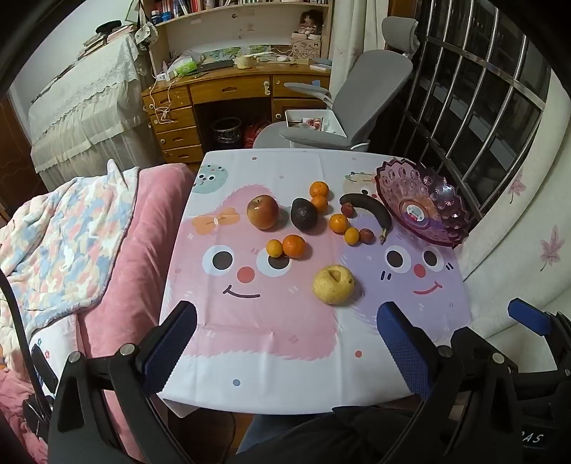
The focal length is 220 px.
> Horizontally in the photo, is the path from the grey office chair at column 357, row 103 to the cartoon cloth at column 271, row 332 to the right or to the left?
left
> From the camera's view, compared with the red apple at column 262, row 211, is the blackened banana at column 369, row 208 right or left?
right
> With the grey office chair at column 357, row 103 as the destination, does the yellow pear at column 334, row 285 travel closer to the camera or farther from the camera?
farther
> The dark avocado at column 303, row 214 is the goal: which vertical direction on screen gets the grey office chair at column 357, row 103 there?
down
> Versus the cartoon cloth at column 271, row 332, is the grey office chair at column 357, row 103 closer or farther in camera depth?
farther
> The red apple at column 262, row 211 stays where it is. Does the yellow pear at column 334, row 285 need to move up or down in the image to get there?
up
> is the dark avocado at column 303, row 214 more than 3cm across
True or false?
true
